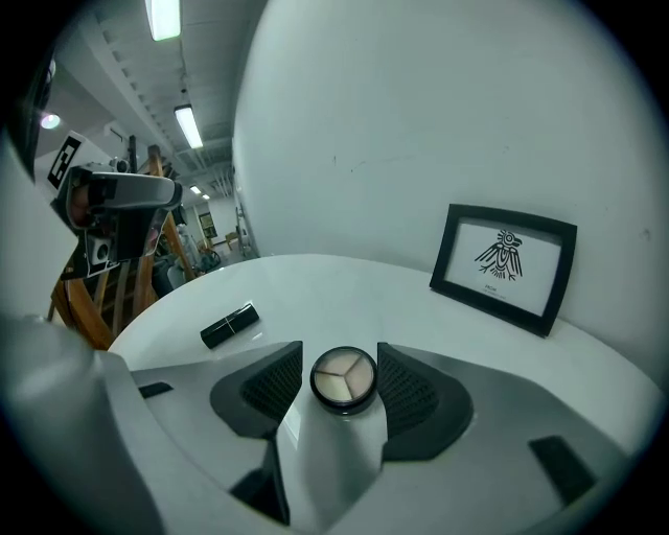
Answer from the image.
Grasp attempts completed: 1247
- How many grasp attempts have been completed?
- A total of 1247 grasp attempts have been completed.
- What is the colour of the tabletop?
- White.
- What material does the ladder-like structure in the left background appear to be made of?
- It appears to be made of wood.
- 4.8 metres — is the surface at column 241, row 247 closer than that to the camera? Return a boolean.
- True
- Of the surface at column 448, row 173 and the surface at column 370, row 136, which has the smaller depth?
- The surface at column 448, row 173, by the look of it.
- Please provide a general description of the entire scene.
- A gripper with two dark, textured fingers is positioned around a small round container with three pale sections, above a white table. A dark tube lies on the table to the left, and a framed picture of a bird-like figure leans against the wall to the right. In the background, a long room with ceiling lights extends into the distance.
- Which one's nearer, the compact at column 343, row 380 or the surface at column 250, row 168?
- The compact at column 343, row 380 is closer to the camera.
